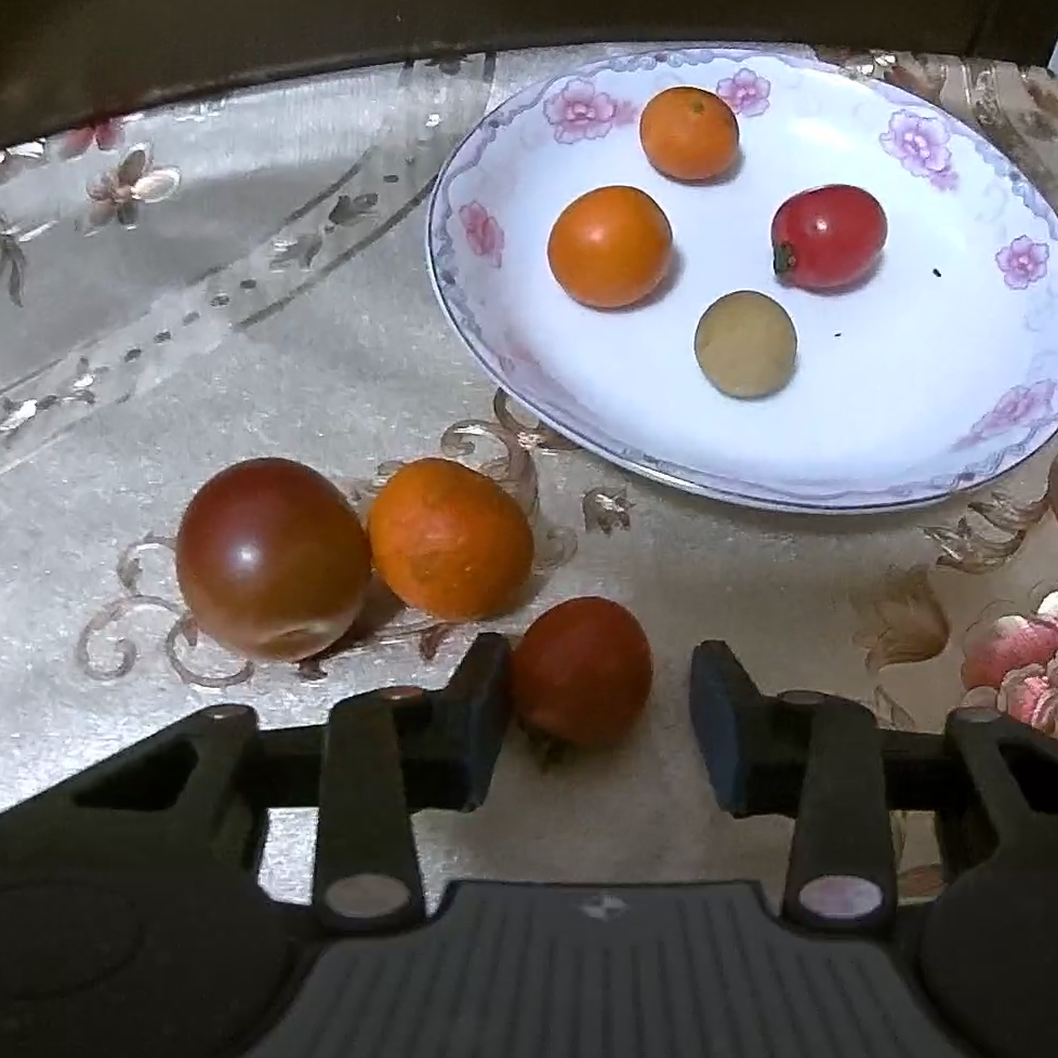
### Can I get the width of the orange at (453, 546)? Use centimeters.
3.4 centimeters.

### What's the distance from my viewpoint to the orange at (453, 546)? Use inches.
6.0 inches.

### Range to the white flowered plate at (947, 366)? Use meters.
0.206 meters.

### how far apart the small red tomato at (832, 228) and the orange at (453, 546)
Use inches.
5.2 inches.

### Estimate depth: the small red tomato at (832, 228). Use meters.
0.204 meters.

